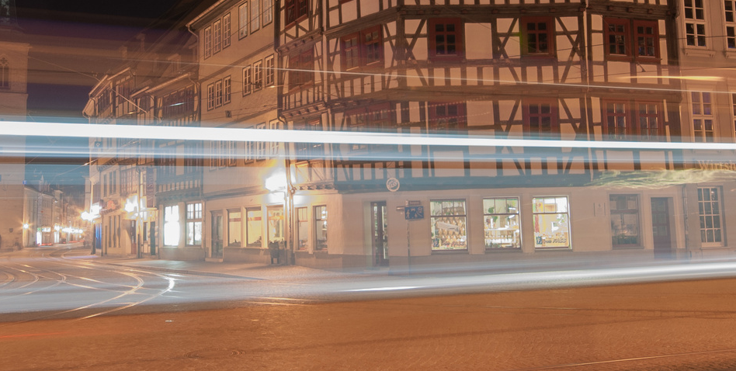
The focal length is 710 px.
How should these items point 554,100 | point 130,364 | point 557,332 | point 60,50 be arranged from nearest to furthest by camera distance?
point 130,364, point 557,332, point 554,100, point 60,50

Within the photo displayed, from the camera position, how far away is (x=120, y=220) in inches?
2334

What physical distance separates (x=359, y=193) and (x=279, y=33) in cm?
989

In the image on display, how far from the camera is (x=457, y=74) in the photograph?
28272mm

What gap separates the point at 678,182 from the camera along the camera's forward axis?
30.3m

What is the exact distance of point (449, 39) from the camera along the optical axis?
28.7 meters

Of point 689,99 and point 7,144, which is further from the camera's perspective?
point 7,144

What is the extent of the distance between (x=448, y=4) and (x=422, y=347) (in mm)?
21357

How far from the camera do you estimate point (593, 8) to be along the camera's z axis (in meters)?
29.2

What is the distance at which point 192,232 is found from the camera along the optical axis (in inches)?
1686

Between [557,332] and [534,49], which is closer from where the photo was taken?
[557,332]

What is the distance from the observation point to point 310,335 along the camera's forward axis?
36.1 ft

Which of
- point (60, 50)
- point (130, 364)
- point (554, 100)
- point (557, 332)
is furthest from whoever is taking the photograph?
point (60, 50)

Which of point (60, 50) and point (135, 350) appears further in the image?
point (60, 50)

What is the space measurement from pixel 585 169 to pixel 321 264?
11.6 metres

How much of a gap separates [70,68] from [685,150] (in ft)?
153

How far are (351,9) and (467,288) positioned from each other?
14488 mm

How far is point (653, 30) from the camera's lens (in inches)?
1185

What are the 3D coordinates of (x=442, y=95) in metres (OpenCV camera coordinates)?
(2.82, -3.38, 28.18)

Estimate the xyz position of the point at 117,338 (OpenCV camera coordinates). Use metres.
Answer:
(-3.95, 2.42, 10.87)

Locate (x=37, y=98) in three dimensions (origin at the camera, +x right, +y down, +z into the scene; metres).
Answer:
(-35.17, -9.08, 75.59)

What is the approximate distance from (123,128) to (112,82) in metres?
38.4

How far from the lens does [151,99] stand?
50417 millimetres
